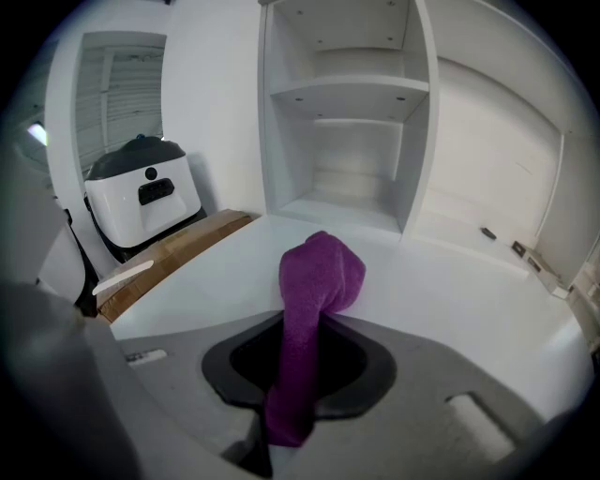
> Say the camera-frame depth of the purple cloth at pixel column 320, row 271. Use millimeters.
Estimated at 105 mm.
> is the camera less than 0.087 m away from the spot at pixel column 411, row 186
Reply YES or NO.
NO
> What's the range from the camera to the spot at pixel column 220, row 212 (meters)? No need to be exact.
Roughly 0.58 m.
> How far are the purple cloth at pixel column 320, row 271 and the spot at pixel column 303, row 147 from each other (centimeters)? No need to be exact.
Just about 36 cm.
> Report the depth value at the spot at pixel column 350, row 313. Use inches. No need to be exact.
5 in, roughly.
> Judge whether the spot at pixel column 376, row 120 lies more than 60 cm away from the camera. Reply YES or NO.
NO
